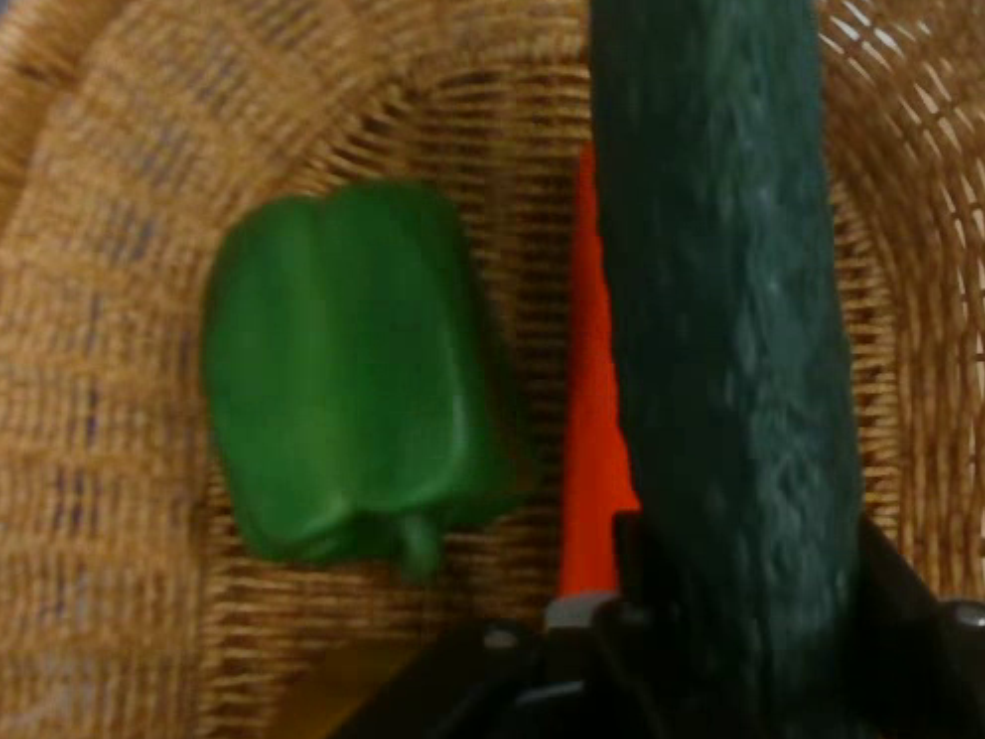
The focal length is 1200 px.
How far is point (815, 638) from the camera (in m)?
0.14
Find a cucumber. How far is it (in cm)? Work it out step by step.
Location: (727, 285)
Endpoints: (613, 311), (836, 289)
Size in pixels = √((836 − 613)² + (311 − 289)²) = 224 px
Physical size ≈ 2.8 cm
Distance from the camera = focal length × physical size / size in pixels = 1200 × 2.8 / 224 = 15.0 cm
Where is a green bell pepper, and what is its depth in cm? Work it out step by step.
Location: (356, 376)
Endpoints: (317, 197), (399, 569)
Size in pixels = √((399 − 317)² + (569 − 197)²) = 381 px
Physical size ≈ 9.0 cm
Distance from the camera = focal length × physical size / size in pixels = 1200 × 9.0 / 381 = 28.3 cm
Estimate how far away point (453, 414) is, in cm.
26.3
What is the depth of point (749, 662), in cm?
14.2
